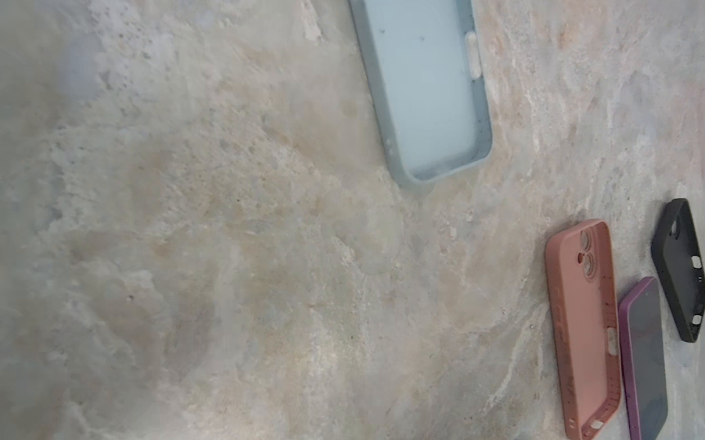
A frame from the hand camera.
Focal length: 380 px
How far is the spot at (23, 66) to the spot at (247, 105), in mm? 66 mm
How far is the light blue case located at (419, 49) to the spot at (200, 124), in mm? 121 mm
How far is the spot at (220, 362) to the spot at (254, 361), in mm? 13 mm
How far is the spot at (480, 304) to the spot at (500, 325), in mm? 24 mm
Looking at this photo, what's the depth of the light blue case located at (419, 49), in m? 0.204 m
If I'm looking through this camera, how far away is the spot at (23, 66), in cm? 10.7 cm
